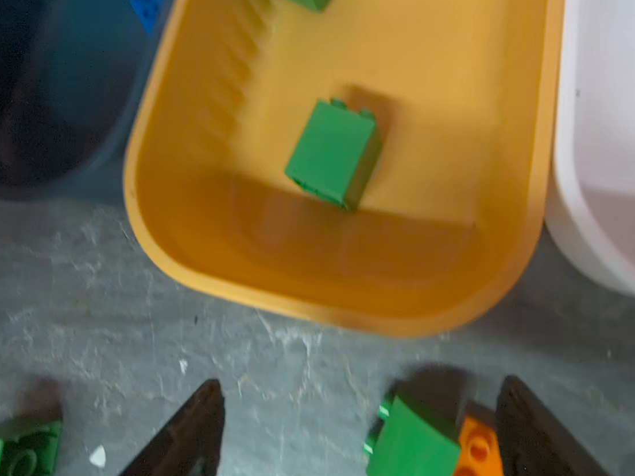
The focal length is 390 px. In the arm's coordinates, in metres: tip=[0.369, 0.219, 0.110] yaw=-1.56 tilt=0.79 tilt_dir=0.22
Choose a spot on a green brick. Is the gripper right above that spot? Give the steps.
Green brick: at (413, 456)
Spot straight below the gripper: (392, 358)
Error right in the image ~ 0.010 m
Error up in the image ~ -0.032 m
Image right, in the arm's axes = (cos(yaw), sin(yaw)) = (cos(-1.56), sin(-1.56)) = (0.011, -1.000)
Image up, in the arm's axes = (-sin(yaw), cos(yaw)) = (1.000, 0.011)
Move = error right * image right + error up * image up = 0.010 * (0.011, -1.000) + (-0.032) * (1.000, 0.011) = (-0.032, -0.010) m
New position = tip + move = (0.369, 0.219) + (-0.032, -0.010) = (0.337, 0.209) m
Distance to move = sqrt((-0.032)**2 + (-0.010)**2) = 0.034 m
Lined up (within 0.02 m)? 0.034 >= 0.02, so no
